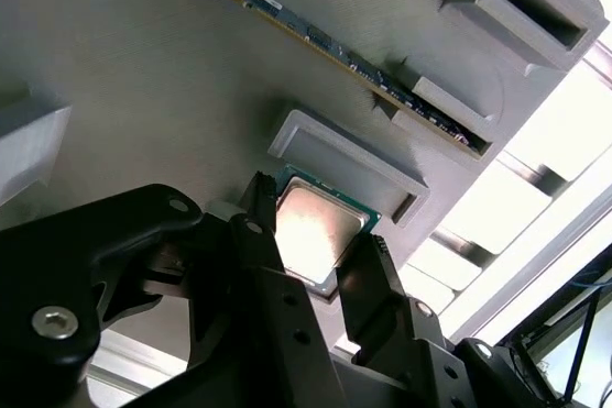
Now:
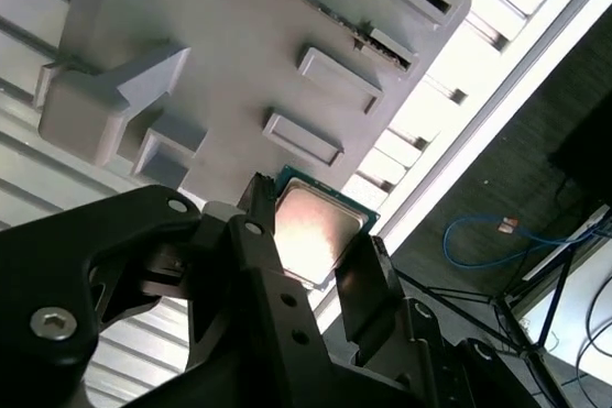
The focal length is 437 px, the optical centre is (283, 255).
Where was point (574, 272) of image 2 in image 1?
[602, 308]
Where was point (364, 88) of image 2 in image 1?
[394, 180]
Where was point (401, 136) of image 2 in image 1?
[449, 246]
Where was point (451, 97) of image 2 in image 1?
[541, 186]
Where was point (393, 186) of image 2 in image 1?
hidden
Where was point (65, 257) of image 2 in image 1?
on the gripper
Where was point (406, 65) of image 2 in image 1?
[477, 144]
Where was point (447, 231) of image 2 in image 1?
hidden
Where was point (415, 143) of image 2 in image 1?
[471, 255]
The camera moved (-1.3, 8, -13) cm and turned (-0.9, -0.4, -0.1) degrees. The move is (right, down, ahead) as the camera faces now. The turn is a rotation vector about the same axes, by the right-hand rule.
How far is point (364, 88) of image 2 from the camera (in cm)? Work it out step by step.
Match in image 1: (394, 180)
Lens distortion: small
With the camera's turn undone = (394, 180) rotated by (0.9, 0.4, 0.1) degrees = (398, 173)
Parallax in y = 173 - 88 = 85 px
Pixels from centre = 173 - 255 = -82 px
Depth = (focal length * move down - pixels from centre * move ahead) / parallax = (437 * 8 - (-82) * (-13)) / 85 = (3496 - 1066) / 85 = 2430 / 85 = 28.6 cm
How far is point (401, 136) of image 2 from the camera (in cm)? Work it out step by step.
Match in image 1: (449, 246)
Lens distortion: small
With the camera's turn undone = (449, 246) rotated by (0.9, 0.4, 0.1) degrees = (453, 239)
Parallax in y = 239 - 136 = 103 px
Pixels from centre = 239 - 255 = -16 px
Depth = (focal length * move down - pixels from centre * move ahead) / parallax = (437 * 8 - (-16) * (-13)) / 103 = (3496 - 208) / 103 = 3288 / 103 = 31.9 cm
